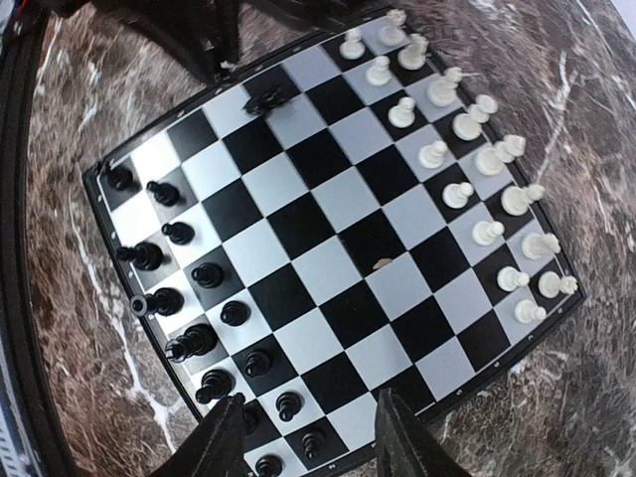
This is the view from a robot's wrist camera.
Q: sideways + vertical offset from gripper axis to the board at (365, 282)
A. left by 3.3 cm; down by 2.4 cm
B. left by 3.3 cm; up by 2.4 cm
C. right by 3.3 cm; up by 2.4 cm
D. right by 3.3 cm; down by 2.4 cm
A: D
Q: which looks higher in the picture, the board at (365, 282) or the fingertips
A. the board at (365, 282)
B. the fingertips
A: A
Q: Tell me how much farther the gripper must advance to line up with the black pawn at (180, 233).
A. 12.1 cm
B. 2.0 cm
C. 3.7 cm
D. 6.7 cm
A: A
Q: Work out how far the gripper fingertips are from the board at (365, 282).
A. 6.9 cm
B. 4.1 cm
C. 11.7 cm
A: C
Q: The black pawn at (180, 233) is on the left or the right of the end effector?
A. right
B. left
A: B
